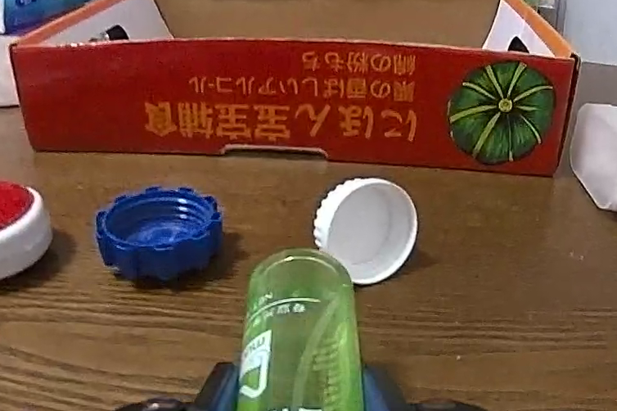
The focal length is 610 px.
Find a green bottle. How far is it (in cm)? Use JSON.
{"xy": [298, 395], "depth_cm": 12.1}
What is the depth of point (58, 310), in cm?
22.8
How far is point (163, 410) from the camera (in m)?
0.097
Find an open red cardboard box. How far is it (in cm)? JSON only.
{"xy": [298, 119], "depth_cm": 32.6}
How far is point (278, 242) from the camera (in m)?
0.269
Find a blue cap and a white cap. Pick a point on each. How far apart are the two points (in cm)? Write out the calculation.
Blue cap: at (157, 232), depth ≈ 24.9 cm
White cap: at (368, 229), depth ≈ 23.7 cm
Gap across the image ≈ 8.6 cm
Depth gap = 24.9 - 23.7 = 1.2 cm
Total distance = sqrt(gap across the image^2 + depth gap^2) = sqrt(8.6^2 + 1.2^2) = 8.7 cm
